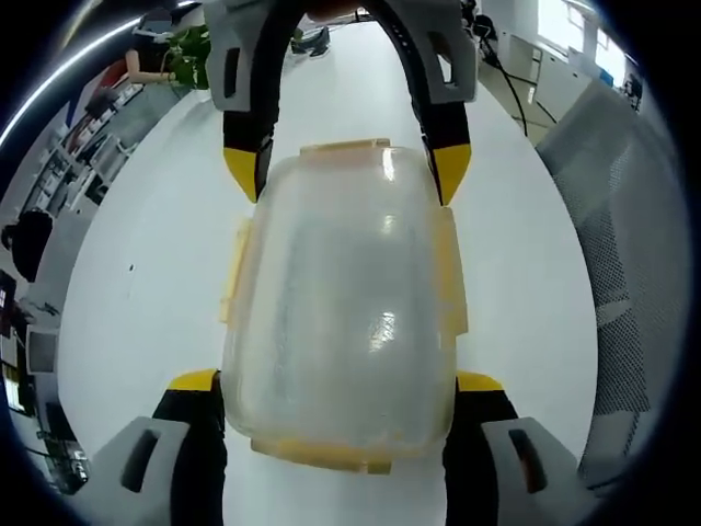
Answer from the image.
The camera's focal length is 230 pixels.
Prompt: Let me check the distance from pixel [540, 315] to pixel [404, 151]. Use millimetres.
Response: 168

Prompt: In this image, is pixel [539, 283] over 90 millimetres away from the camera?
Response: Yes.

Prompt: Where along the depth axis is pixel [346, 176], counting from the camera in millimetres?
Response: 144

